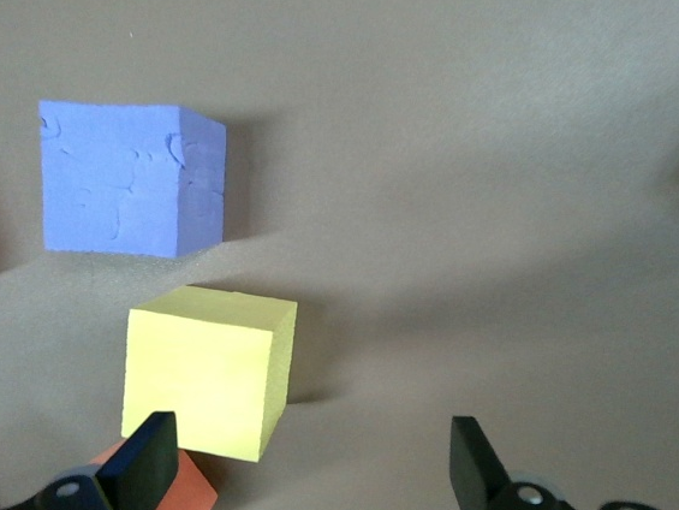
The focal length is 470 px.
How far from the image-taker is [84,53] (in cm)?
24.7

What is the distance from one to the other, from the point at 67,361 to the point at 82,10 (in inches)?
7.57

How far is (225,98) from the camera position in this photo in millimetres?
244

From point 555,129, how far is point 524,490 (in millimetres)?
187

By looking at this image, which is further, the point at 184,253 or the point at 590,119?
the point at 590,119

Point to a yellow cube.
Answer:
(208, 372)

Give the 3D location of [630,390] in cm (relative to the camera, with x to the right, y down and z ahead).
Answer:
(15.7, 7.3, 24.6)

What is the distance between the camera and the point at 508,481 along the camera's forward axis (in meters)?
0.114

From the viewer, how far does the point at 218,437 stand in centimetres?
20.3

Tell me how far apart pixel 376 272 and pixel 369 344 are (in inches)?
1.58

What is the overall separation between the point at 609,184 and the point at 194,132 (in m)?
0.204

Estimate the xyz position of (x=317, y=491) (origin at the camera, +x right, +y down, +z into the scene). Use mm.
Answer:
(-13, 137, 267)

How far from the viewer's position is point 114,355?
0.873 feet

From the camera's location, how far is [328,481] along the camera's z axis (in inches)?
10.45

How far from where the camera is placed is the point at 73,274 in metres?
0.262

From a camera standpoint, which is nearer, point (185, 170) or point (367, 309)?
point (185, 170)

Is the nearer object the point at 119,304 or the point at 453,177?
the point at 453,177

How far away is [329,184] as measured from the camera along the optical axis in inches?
9.66
